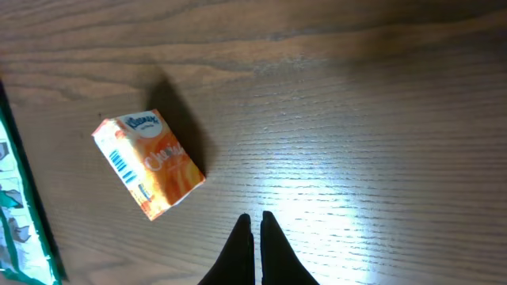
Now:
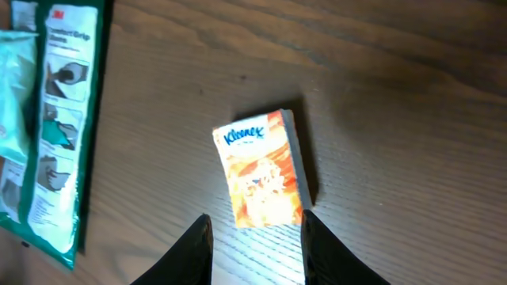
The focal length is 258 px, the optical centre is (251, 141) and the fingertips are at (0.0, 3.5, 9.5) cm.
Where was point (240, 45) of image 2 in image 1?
[87, 92]
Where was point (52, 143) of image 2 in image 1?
[8, 207]
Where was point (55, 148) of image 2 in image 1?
[10, 210]
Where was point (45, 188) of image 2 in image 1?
[19, 242]
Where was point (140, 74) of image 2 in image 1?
[42, 135]
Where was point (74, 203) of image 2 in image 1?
[41, 245]
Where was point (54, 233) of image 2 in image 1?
[40, 272]
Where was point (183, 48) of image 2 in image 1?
[57, 106]
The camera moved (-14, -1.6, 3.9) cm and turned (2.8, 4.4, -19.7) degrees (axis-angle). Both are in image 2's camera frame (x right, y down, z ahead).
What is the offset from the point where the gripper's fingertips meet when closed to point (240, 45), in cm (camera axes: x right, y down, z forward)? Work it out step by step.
Match in image 1: (87, 92)
Lens distortion: small
With the camera's turn undone = (87, 92) rotated by (-2.8, -4.4, 19.7) degrees = (86, 45)
Parallax in x = 86 - 240 = -154 px
Pixels from centre = 86 - 251 = -165 px
Depth = (focal length · move right - pixels from centre · move ahead) / parallax = (258 · (-14) - (-165) · 3.9) / (-154) = (-3612 - (-643.5)) / (-154) = -2968.5 / (-154) = 19.3 cm
Right of the camera = (x - centre x) · depth / focal length = (240 - 251) · 19.3 / 258 = -0.8 cm
Down from the camera = (y - centre y) · depth / focal length = (45 - 141) · 19.3 / 258 = -7.2 cm
From the fingertips = (right, down, depth) - fingertips = (-0.8, -7.2, 19.3) - (0.0, 3.5, 9.5) = (-0.8, -10.7, 9.8) cm
If I closed now, would that point be between the fingertips? no
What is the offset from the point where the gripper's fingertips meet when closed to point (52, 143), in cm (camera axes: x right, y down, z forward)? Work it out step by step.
Match in image 1: (8, 207)
Lens distortion: small
With the camera's turn undone = (8, 207) rotated by (-2.8, -4.4, 19.7) degrees = (-45, 129)
Parallax in x = -45 - 52 = -97 px
Pixels from centre = -45 - 251 = -296 px
Depth = (focal length · move right - pixels from centre · move ahead) / parallax = (258 · (-14) - (-296) · 3.9) / (-97) = (-3612 - (-1154.4)) / (-97) = -2457.6 / (-97) = 25.3 cm
Right of the camera ≈ -19.7 cm
Down from the camera ≈ 0.2 cm
From the fingertips = (right, down, depth) - fingertips = (-19.7, 0.2, 25.3) - (0.0, 3.5, 9.5) = (-19.7, -3.3, 15.8) cm
If I closed now, would that point be between the fingertips? no
